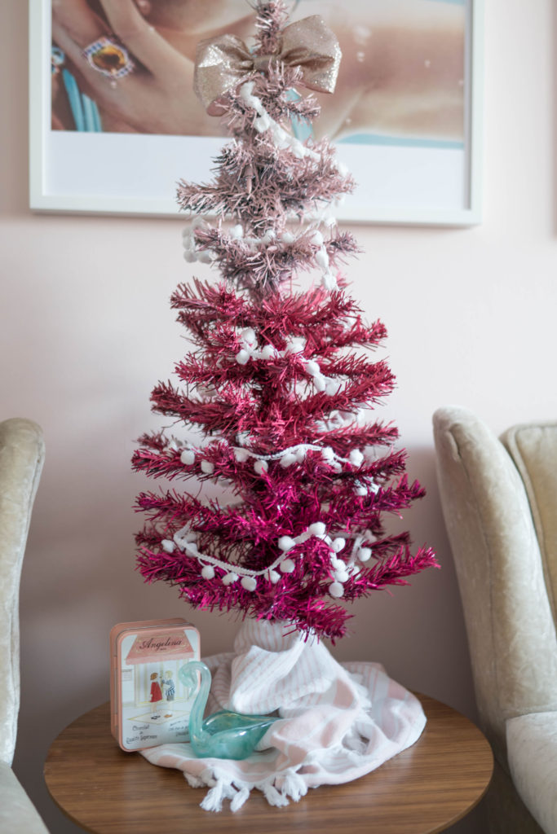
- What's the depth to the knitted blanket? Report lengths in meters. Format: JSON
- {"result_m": 1.57}
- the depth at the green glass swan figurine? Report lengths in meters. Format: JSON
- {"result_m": 1.58}
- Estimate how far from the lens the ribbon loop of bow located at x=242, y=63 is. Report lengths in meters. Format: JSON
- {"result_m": 1.57}
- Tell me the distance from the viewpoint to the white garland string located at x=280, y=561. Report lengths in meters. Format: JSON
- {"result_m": 1.55}
